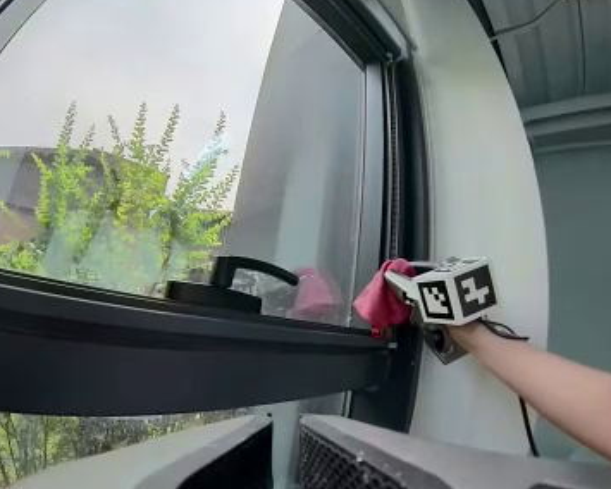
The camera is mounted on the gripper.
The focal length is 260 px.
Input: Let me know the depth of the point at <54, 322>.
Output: Roughly 5.1 inches
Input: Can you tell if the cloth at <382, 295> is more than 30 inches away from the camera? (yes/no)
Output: No
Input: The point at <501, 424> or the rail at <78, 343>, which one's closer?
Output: The rail at <78, 343>
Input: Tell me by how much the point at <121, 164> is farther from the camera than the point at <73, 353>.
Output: Roughly 6.1 inches
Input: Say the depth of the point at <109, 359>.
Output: Roughly 6.0 inches
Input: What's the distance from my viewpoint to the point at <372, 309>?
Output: Roughly 17.8 inches
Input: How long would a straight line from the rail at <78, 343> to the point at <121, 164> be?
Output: Roughly 9.6 inches
